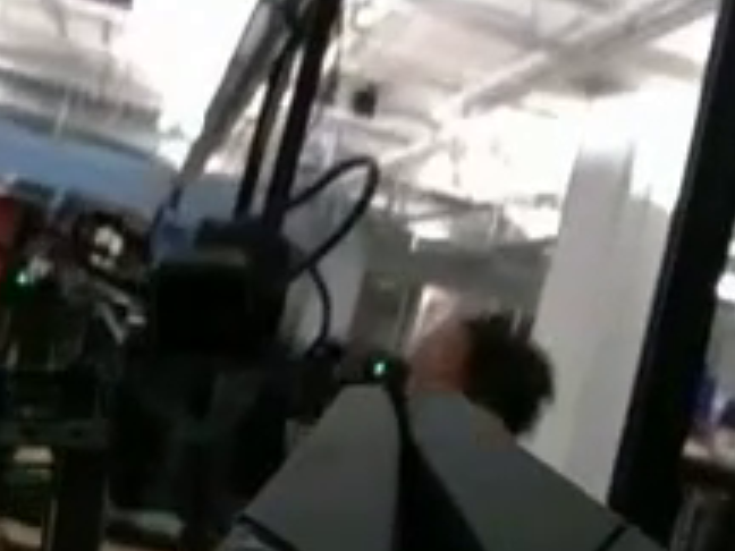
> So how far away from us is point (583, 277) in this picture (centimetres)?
Looks like 507.8 centimetres.
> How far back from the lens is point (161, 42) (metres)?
Maybe 5.944 metres.
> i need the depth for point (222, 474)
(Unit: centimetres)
It's about 48.0 centimetres away.
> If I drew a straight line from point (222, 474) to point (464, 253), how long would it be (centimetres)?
Looks like 524.1 centimetres.
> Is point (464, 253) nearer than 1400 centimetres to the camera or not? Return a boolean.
True
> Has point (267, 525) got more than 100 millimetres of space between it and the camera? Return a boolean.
False
